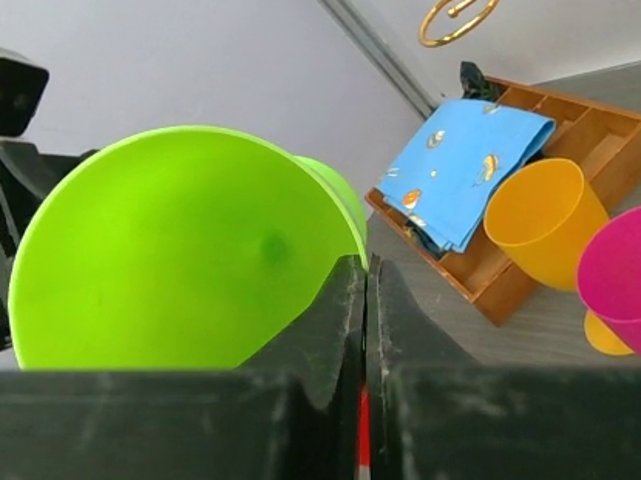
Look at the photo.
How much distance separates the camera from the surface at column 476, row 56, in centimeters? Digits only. 90.7
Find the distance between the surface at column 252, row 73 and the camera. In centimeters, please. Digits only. 90.7
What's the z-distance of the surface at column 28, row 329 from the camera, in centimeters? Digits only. 14.3
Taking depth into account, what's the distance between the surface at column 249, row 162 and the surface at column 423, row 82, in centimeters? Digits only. 94.4
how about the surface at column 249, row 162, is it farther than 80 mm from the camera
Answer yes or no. Yes
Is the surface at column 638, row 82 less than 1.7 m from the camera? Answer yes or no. Yes
